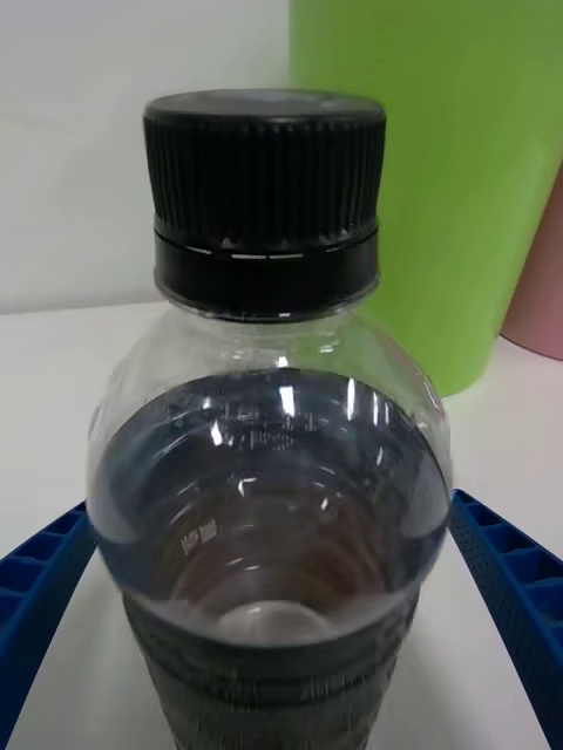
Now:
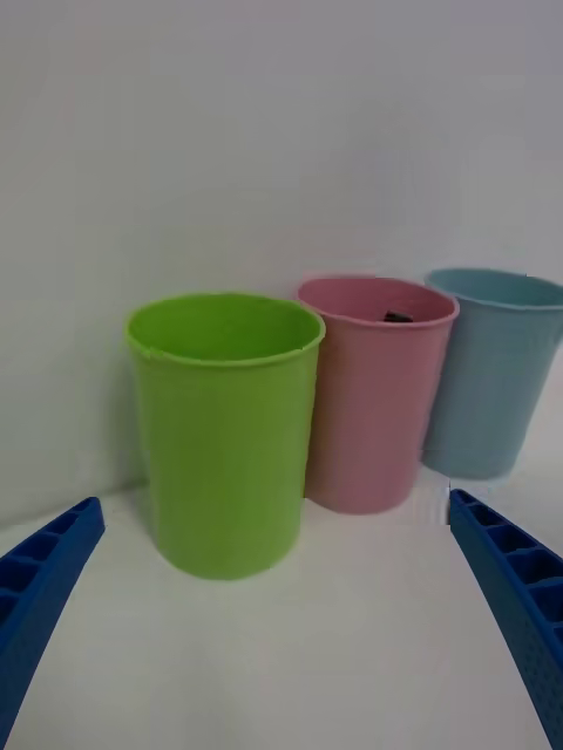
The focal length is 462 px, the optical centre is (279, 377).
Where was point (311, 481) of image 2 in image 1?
[515, 305]
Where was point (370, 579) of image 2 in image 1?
out of view
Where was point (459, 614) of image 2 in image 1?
out of view
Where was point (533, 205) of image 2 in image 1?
out of view
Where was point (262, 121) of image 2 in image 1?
out of view
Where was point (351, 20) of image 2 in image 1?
out of view
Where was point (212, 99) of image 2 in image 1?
out of view
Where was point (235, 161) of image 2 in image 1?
out of view
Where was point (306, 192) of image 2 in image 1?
out of view
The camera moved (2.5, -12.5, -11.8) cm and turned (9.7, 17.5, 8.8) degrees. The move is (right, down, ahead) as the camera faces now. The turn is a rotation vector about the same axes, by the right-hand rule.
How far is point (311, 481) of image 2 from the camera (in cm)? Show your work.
Same point in image 1: (515, 305)
Lens distortion: small
Corrected for the turn = (515, 305) rotated by (-9.7, -17.5, -8.8) degrees = (349, 366)
Disparity in y = 366 − 481 = -115 px
Pixels from centre = 366 − 377 = -11 px
Depth = (focal length × move down − pixels from centre × move ahead) ÷ disparity = (462 × (-12.5) − (-11) × (-11.8)) ÷ (-115) = (-5775 − 129.8) ÷ (-115) = -5904.8 ÷ (-115) = 51.3 cm
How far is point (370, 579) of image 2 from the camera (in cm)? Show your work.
Same point in image 1: out of view, so can't triangulate
Depth by eye ≈ 43.2 cm
